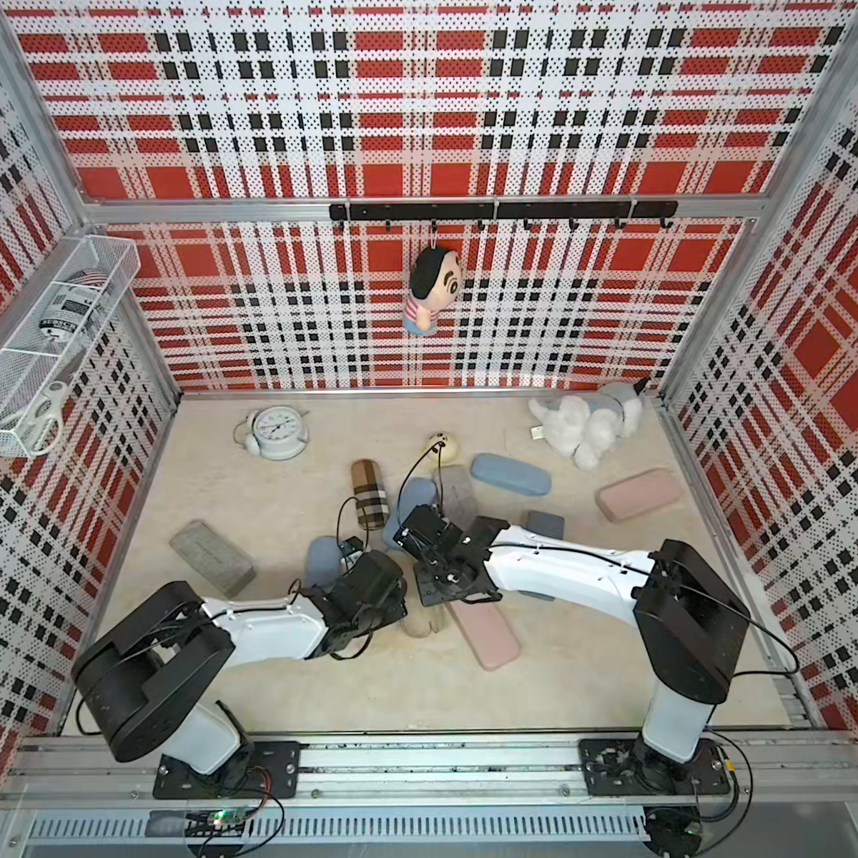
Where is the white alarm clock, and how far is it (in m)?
(279, 433), 1.107 m
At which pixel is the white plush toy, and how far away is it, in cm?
(581, 432), 106.7 cm
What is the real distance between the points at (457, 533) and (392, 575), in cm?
10.7
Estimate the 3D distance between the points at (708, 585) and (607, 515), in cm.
54.1
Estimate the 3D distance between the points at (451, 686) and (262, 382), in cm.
81.2
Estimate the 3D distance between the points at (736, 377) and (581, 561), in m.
0.739
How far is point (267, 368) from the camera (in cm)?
124.1
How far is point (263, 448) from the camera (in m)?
1.102
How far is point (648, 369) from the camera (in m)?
1.235
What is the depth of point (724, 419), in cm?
107.8
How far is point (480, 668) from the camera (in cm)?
83.6
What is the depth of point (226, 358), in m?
1.208
